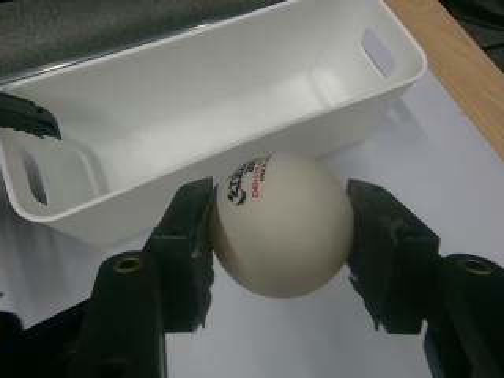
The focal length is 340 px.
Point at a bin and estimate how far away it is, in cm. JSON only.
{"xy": [188, 77], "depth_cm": 27.3}
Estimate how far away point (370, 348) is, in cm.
25.4
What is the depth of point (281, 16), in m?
0.258
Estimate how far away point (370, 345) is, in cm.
25.5
